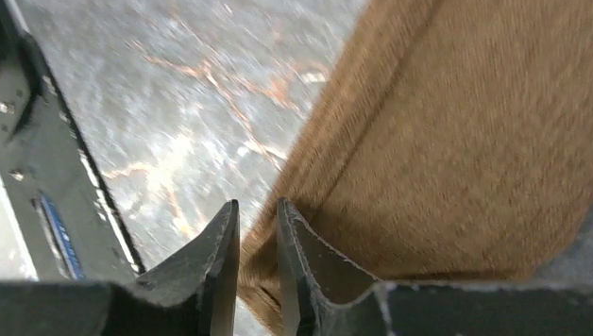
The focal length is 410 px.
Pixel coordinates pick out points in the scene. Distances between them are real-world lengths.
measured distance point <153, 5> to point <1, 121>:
194 millimeters
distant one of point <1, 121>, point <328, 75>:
Point <1, 121>
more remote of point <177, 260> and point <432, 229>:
Point <432, 229>
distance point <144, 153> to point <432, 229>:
162 millimeters
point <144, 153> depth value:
228 millimeters
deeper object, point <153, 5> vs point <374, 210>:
Point <153, 5>
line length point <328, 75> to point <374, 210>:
55 millimeters
